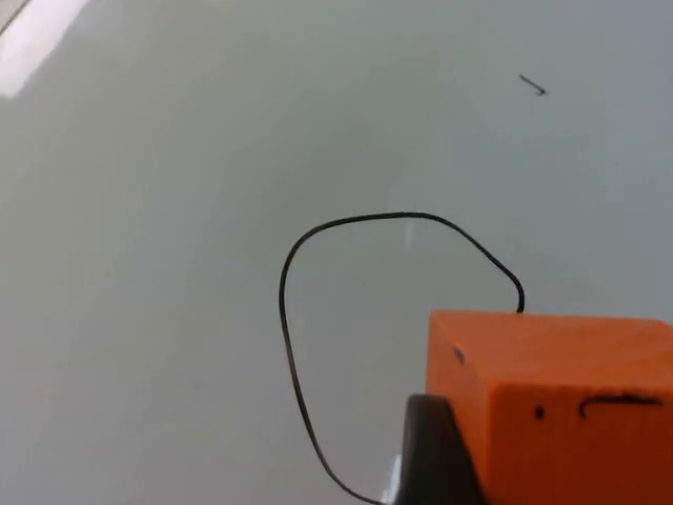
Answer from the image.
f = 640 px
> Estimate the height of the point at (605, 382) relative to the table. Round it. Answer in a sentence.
It's 6 inches up.
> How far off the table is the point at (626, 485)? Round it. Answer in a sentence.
Its height is 6 inches.
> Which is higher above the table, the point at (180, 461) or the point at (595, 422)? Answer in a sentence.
The point at (595, 422) is higher.
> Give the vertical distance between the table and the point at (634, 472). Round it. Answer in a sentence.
It's 6 inches up.
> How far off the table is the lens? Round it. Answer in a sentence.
The camera is at 9 inches.
